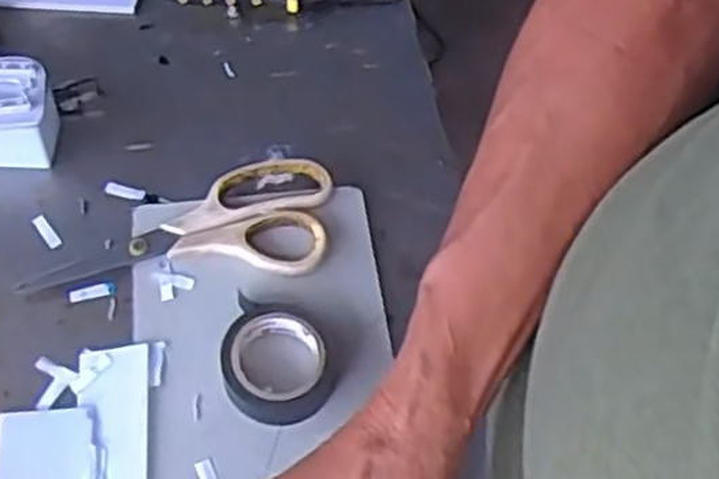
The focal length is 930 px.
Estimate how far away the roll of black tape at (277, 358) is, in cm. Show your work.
Opposite edges: (277, 304), (277, 425)
Real span ≈ 6.3 cm
Span in the image = 425 - 304 = 121 px
Depth = focal length × real span / span in the image = 930 × 6.3 / 121 = 48.4 cm
